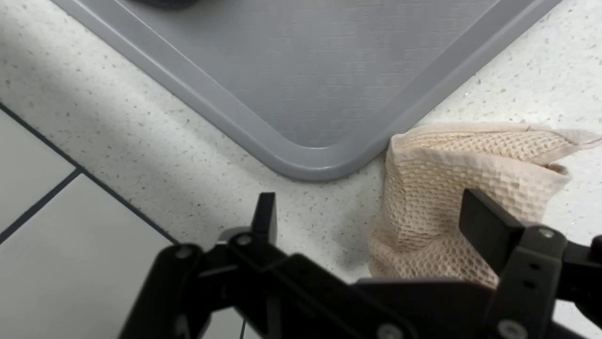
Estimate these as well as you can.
Camera distance of the spot at pixel (559, 62)? Tell me briefly. The spot at pixel (559, 62) sits about 229 mm away.
Is the spot at pixel (445, 160) more in the foreground than the spot at pixel (400, 254)? yes
What is the depth value of the spot at pixel (390, 89)? Tell me briefly. About 240 mm.
The spot at pixel (400, 254) and the spot at pixel (559, 62): distance? Tell me briefly. I get 166 mm.
So how far is the spot at pixel (445, 160) from the spot at pixel (524, 107)? Tell me briefly. They're about 99 mm apart.
What depth does the camera see the spot at pixel (122, 294) at? Tell me briefly. I'd estimate 257 mm.
What is the distance between the camera and the spot at pixel (35, 77)? Tell me briefly. Somewhere near 246 mm.
